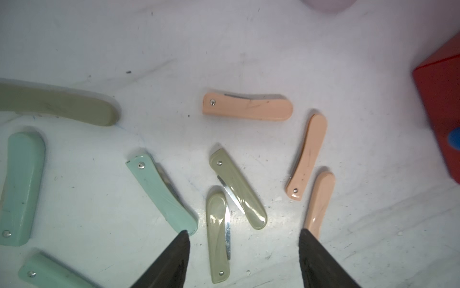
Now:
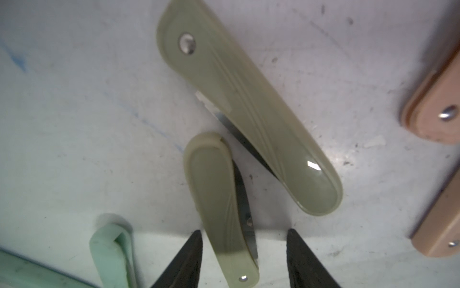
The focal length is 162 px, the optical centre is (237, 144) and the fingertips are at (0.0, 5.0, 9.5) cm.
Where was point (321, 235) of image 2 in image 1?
[261, 245]
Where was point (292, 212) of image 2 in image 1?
[248, 231]
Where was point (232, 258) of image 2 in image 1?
[217, 257]
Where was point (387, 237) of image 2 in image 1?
[289, 246]
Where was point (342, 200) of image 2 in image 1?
[268, 223]
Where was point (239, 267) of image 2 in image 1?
[220, 265]
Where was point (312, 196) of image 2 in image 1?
[256, 221]
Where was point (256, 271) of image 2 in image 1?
[228, 269]
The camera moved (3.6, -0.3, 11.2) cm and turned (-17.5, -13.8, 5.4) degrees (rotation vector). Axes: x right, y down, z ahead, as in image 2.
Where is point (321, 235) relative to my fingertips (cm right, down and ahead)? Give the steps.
In image 1: (261, 245)
Lens distortion: small, but non-square pixels can throw off triangulation
Depth ≈ 9.5 cm
Right of the camera ≈ 4.9 cm
Down from the camera ≈ 5.0 cm
From the fingertips = (right, down, depth) − fingertips = (4.9, 5.0, 9.5) − (0.0, 5.0, 9.5) = (4.9, 0.0, 0.0) cm
Between the fingers? maybe
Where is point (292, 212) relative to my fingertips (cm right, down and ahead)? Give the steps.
In image 1: (248, 231)
Lens distortion: small, but non-square pixels can throw off triangulation
Depth ≈ 8.8 cm
Right of the camera ≈ 3.0 cm
Down from the camera ≈ 3.4 cm
From the fingertips = (right, down, depth) − fingertips = (3.0, 3.4, 8.8) − (0.0, 5.0, 9.5) = (3.0, -1.6, -0.7) cm
Between the fingers? maybe
